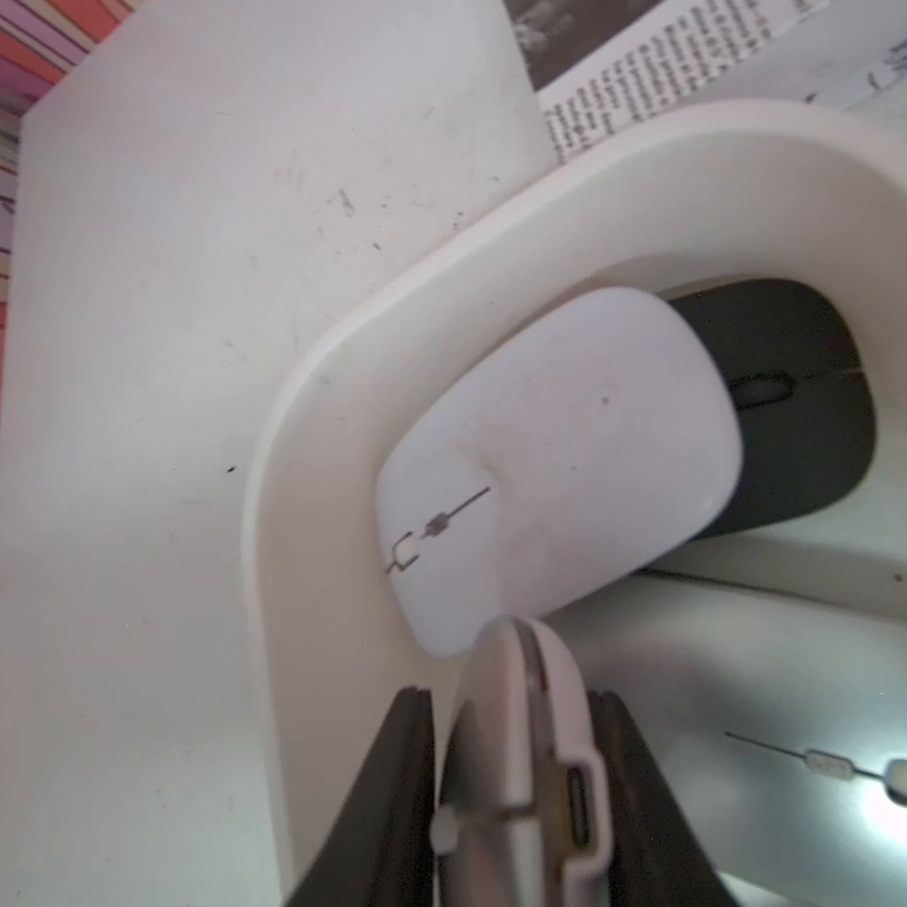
**Poking the black mouse so it moves away from the image's vertical centre line: right or left side?**
Left.

**Suppose the image is mirrored across its horizontal midline. Is the black mouse then left or right of centre?**
Right.

